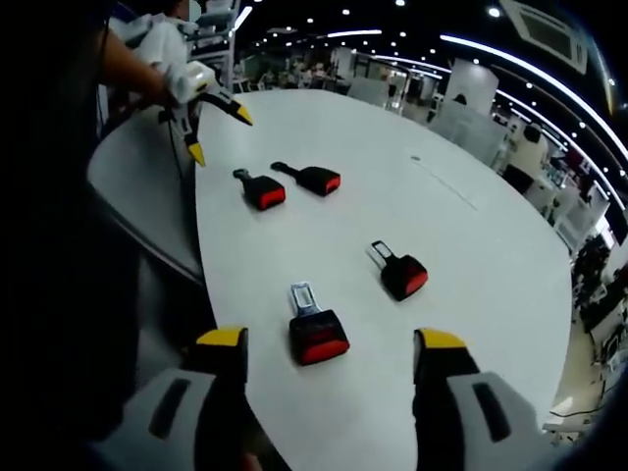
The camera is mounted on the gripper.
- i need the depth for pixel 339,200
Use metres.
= 0.362
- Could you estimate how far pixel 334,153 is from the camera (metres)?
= 0.505
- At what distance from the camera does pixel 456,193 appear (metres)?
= 0.461
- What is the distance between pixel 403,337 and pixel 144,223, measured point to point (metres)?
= 0.320
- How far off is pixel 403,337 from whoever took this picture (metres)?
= 0.206
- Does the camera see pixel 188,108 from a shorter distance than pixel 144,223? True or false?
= false
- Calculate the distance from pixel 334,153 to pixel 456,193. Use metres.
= 0.347
